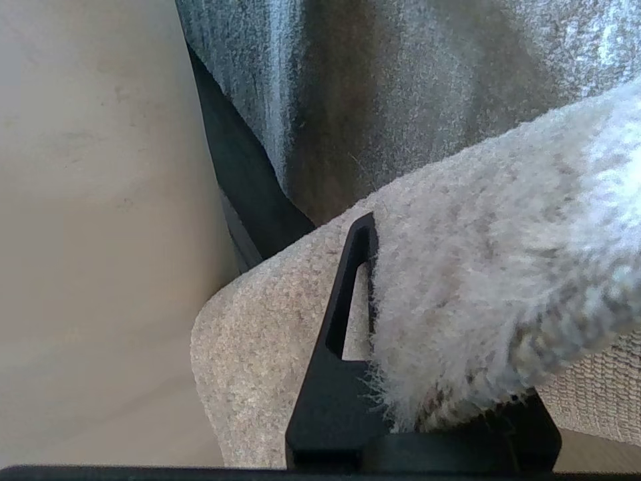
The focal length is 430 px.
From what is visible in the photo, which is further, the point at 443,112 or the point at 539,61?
the point at 443,112

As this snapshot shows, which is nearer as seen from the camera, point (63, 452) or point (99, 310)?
point (99, 310)

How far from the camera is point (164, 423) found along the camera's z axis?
0.354 meters

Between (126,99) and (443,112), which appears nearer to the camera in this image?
(126,99)

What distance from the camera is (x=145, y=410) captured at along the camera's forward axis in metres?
0.325

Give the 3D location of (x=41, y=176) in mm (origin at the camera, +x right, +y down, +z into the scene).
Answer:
(-102, -24, 169)

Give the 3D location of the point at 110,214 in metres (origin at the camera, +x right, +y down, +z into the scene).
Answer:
(-0.089, -0.011, 0.194)

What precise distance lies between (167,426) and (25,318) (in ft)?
0.621

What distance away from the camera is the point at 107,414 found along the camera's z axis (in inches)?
12.00

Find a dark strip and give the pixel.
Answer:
(236, 174)

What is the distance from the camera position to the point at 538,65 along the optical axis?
17.3 cm

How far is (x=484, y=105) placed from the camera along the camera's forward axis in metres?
0.207

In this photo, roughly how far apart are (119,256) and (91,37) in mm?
102

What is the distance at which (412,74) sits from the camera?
25.0 cm

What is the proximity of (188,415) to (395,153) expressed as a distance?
0.271 meters

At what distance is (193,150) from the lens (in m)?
0.196

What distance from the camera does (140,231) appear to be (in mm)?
208

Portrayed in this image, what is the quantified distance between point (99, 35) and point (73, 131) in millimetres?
37
